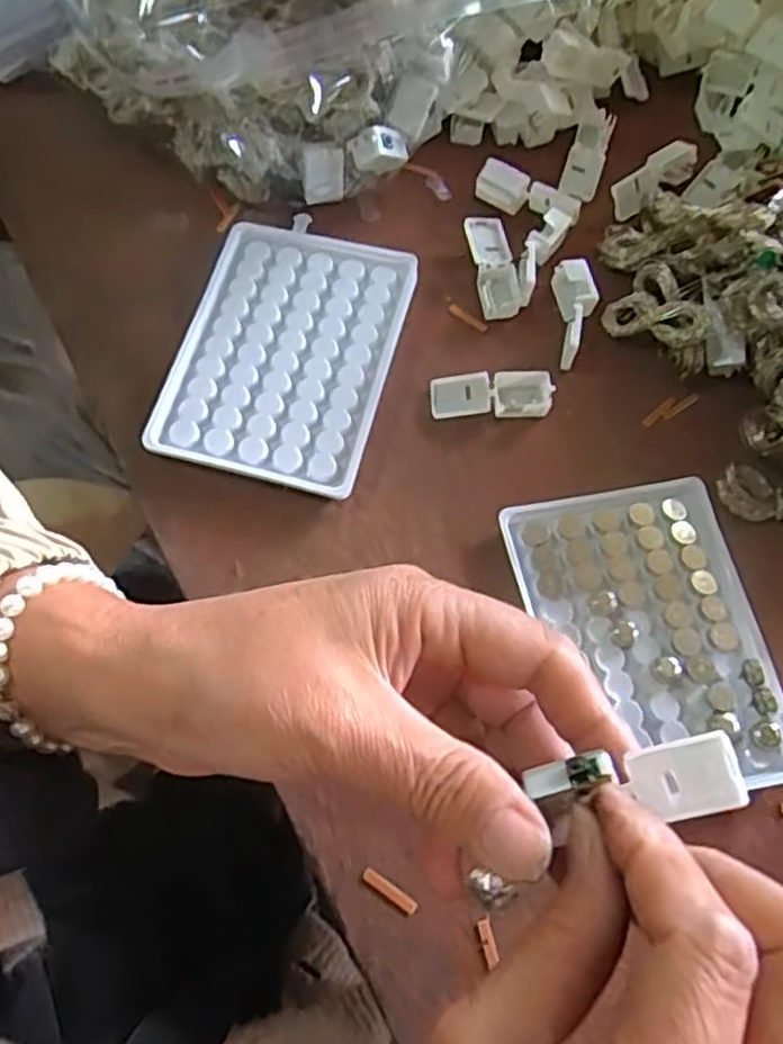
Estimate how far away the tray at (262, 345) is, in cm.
35.8
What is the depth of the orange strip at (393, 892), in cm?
27.9
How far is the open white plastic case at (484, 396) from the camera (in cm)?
35.5
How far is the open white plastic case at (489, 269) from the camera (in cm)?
38.5
